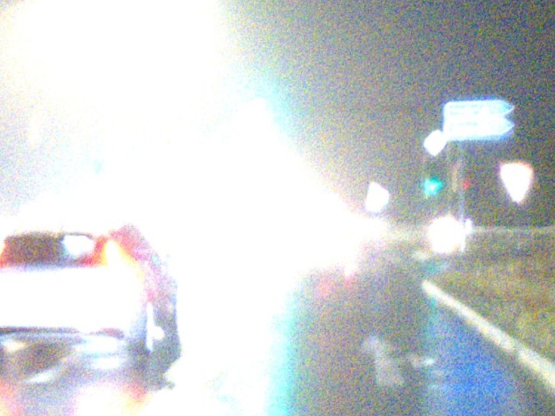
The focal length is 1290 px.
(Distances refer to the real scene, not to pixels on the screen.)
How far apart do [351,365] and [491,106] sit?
118ft

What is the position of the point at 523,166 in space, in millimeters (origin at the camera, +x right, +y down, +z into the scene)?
(9348, -1493, 48533)

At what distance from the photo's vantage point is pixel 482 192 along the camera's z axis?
160ft

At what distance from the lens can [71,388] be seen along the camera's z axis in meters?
12.3

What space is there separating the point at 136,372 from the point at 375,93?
36.8 m

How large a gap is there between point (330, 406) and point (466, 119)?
3873 centimetres

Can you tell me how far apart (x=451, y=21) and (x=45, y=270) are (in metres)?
37.3

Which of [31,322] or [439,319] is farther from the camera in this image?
[439,319]

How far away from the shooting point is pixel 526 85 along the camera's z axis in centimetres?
4792

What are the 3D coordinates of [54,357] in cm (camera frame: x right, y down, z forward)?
(-215, 138, 1266)

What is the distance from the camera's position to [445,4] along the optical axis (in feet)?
158

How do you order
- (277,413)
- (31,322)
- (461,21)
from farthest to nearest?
(461,21) → (31,322) → (277,413)

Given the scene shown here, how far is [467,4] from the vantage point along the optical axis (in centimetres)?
4795

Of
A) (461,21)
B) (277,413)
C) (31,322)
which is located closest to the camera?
(277,413)

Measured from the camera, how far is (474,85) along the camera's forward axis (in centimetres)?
4826

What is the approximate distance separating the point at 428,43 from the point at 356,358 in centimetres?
3520

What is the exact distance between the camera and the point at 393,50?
48545 millimetres

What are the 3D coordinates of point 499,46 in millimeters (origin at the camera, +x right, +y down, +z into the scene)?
(8340, -5767, 48007)

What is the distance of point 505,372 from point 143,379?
37711 millimetres

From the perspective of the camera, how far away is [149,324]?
1395cm

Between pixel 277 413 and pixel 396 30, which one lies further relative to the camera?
pixel 396 30

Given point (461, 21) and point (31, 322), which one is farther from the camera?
point (461, 21)

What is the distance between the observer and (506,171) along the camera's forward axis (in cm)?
4886
